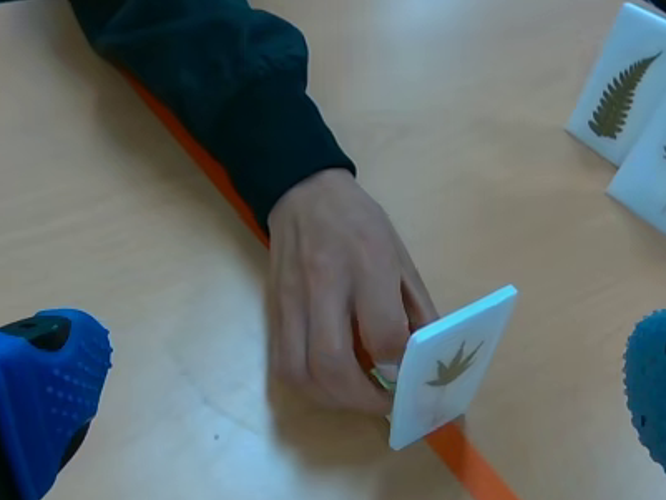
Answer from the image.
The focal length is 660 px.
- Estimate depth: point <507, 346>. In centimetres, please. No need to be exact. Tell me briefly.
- 38 cm or so.
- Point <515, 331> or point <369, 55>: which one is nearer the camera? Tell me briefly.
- Point <515, 331>, by the look of it.
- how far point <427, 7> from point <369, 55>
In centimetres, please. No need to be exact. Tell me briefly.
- roughly 11 cm
